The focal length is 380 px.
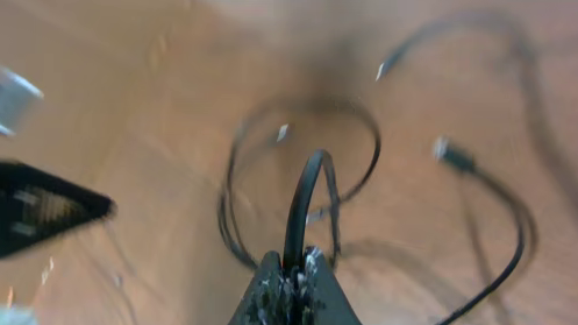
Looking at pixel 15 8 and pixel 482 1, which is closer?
pixel 482 1

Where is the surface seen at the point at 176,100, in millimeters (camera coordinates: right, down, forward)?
(-220, -120, 730)

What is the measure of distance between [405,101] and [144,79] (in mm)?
643

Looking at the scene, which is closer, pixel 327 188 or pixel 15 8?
pixel 327 188

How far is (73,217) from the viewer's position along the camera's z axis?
278 mm

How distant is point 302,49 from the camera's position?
0.544 metres

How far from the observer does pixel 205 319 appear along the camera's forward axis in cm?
48.9

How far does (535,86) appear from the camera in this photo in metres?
0.332

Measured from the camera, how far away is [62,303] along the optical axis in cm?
74.7

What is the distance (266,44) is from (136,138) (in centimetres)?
36.3

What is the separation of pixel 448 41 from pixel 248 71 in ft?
1.042

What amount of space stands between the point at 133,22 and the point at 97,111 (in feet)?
0.680

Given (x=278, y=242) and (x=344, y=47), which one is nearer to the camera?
(x=278, y=242)

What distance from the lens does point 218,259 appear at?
1.677 ft

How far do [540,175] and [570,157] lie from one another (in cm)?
2.5

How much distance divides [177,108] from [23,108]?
17.36 inches

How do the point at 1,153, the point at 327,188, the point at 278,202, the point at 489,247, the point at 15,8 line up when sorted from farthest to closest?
the point at 1,153
the point at 15,8
the point at 278,202
the point at 327,188
the point at 489,247

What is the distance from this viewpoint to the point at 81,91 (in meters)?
0.777

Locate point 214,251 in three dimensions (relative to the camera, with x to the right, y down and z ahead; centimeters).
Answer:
(-10.2, 12.1, 52.1)

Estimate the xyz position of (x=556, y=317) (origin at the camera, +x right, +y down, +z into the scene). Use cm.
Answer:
(19.2, 11.1, 27.5)

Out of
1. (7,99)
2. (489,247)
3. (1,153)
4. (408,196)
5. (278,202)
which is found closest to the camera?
(7,99)

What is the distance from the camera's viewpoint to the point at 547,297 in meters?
0.281

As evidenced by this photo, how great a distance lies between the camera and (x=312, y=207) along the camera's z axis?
441 mm
